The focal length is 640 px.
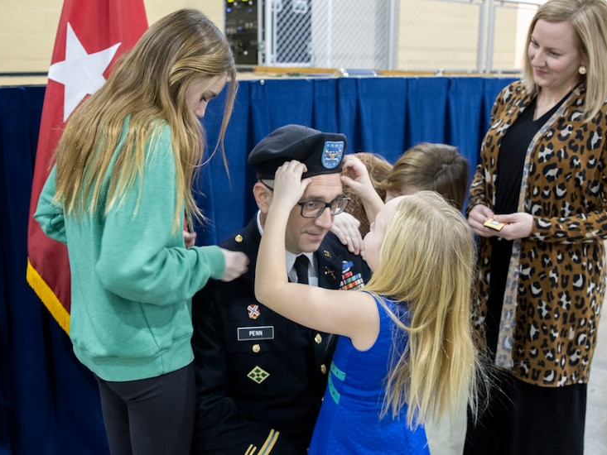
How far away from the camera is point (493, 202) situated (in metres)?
2.23

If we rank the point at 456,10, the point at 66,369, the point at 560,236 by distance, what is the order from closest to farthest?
the point at 560,236
the point at 66,369
the point at 456,10

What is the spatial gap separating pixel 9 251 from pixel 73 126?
1.05 meters

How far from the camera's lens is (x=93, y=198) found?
1420 mm

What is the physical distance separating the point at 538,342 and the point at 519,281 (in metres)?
0.21

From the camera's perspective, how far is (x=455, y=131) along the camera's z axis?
361cm

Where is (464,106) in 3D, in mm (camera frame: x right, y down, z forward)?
(926, -695, 3638)

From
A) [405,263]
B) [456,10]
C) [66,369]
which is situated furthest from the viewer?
[456,10]

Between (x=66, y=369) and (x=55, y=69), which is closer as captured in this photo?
(x=55, y=69)

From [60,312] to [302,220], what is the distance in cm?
106

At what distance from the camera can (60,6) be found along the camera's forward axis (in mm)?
4211

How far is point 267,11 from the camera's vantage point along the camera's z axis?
13.5ft

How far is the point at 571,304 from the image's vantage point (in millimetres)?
2076

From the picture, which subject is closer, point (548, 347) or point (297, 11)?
point (548, 347)

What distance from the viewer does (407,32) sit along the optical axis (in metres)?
6.74

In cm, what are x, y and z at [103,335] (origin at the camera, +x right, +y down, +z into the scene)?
(-47, 26, 151)

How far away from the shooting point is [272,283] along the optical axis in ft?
4.72

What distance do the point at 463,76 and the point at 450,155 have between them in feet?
4.79

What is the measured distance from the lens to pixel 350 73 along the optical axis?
334 centimetres

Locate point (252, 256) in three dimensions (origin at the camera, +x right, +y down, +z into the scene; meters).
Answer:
(-0.14, 0.08, 1.72)

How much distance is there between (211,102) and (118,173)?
49.4 inches

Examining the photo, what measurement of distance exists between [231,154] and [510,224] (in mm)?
1216

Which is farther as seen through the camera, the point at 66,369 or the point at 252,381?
the point at 66,369
